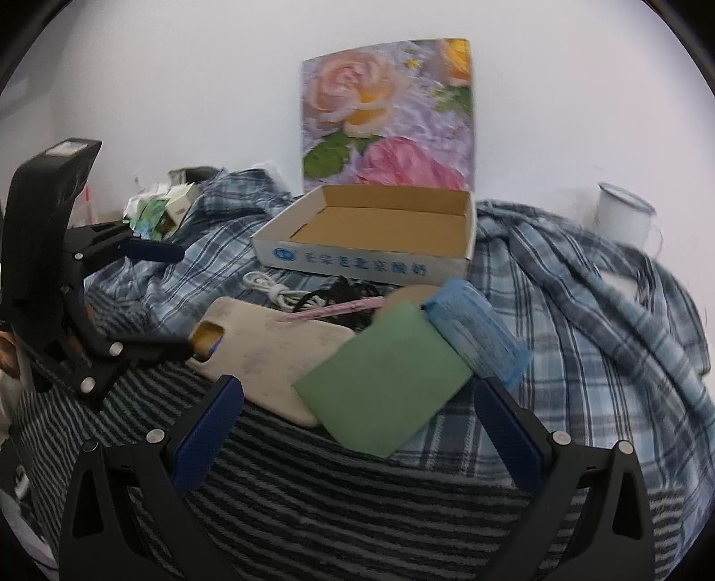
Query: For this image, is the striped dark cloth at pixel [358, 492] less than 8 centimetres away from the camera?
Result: no
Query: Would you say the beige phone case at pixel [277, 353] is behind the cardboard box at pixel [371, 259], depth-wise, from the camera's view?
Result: no
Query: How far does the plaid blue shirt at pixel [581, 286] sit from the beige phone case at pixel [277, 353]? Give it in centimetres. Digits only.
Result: 28.7
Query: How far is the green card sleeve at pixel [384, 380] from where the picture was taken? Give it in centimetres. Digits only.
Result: 16.1
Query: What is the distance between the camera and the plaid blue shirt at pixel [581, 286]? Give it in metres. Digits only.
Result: 0.208
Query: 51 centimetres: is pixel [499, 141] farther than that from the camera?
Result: no
